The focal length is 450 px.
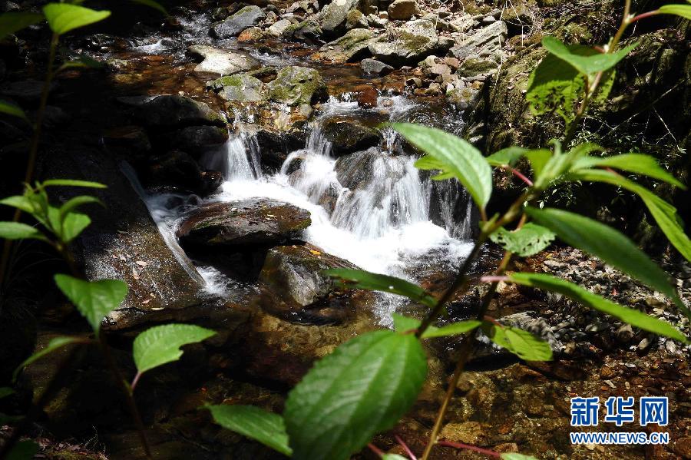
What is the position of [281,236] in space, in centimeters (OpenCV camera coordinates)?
(-89, 10, 629)

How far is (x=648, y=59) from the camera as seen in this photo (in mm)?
5219

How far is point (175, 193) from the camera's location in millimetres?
7223

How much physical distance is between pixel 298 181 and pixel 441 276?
3.33 metres

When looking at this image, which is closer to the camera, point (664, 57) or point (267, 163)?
point (664, 57)

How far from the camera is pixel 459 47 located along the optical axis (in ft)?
36.5

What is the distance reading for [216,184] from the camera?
7590 millimetres

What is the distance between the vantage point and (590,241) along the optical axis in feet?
1.60

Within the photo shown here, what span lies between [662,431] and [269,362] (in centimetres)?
341

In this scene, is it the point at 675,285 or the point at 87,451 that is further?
the point at 675,285

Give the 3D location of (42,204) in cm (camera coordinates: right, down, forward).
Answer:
(-44, -4, 66)

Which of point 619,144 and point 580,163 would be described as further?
point 619,144

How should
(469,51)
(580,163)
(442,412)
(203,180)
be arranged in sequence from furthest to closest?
(469,51) → (203,180) → (442,412) → (580,163)

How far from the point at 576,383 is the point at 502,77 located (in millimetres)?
4685

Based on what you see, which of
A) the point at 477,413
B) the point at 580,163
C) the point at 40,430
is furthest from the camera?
the point at 477,413

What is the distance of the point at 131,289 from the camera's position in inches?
206

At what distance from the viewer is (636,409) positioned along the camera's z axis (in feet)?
12.8

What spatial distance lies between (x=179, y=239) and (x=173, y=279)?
0.96 meters

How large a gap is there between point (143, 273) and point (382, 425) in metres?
5.53

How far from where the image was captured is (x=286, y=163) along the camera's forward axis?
8.34 m

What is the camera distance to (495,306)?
17.4 feet

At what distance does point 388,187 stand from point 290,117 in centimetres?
263

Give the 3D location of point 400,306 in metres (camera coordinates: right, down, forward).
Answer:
(0.67, 0.93, 5.50)
